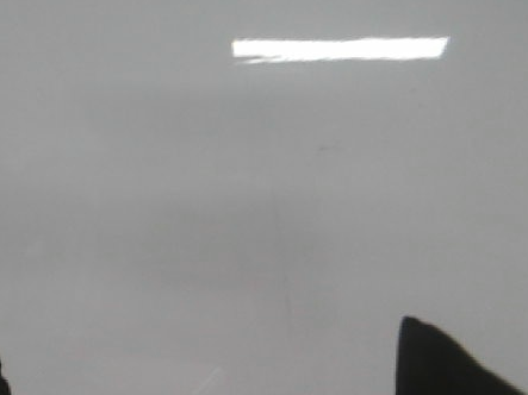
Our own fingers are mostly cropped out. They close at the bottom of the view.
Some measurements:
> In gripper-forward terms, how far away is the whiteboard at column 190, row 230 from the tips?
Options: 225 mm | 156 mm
225 mm
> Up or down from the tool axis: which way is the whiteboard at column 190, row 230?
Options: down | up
down
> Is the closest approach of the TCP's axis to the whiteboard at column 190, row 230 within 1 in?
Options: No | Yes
No
